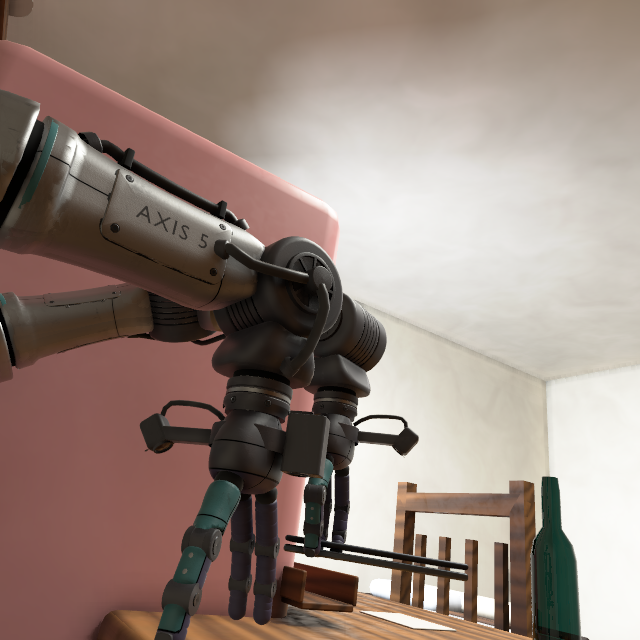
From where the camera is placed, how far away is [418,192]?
2727mm

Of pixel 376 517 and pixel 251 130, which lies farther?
pixel 376 517

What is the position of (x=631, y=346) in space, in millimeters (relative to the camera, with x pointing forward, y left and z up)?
(4133, -2528, -215)

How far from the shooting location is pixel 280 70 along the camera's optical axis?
6.977 feet

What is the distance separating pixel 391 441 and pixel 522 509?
93.7 cm

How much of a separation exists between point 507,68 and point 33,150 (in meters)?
2.160

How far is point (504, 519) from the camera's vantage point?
4.307 meters

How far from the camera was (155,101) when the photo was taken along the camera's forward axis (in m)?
2.380

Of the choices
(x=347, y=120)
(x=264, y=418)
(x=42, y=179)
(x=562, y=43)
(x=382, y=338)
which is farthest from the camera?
(x=347, y=120)

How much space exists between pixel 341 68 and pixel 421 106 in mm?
386

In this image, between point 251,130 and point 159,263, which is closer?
point 159,263

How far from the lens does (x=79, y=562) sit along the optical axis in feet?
1.998

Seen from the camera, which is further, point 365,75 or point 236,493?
point 365,75

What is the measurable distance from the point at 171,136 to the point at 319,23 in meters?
1.368

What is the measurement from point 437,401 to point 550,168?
2287 millimetres

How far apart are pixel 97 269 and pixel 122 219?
30mm

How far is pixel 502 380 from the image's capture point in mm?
4780

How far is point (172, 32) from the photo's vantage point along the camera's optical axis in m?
2.029

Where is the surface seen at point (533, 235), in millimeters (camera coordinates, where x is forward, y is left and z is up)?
(2940, -1232, 488)

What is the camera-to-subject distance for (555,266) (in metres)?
3.206

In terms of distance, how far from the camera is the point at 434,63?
1.999 metres

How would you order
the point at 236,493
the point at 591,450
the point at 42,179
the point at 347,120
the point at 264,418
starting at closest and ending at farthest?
the point at 42,179
the point at 236,493
the point at 264,418
the point at 347,120
the point at 591,450

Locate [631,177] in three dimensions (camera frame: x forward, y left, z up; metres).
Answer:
(2.417, -1.478, 0.676)
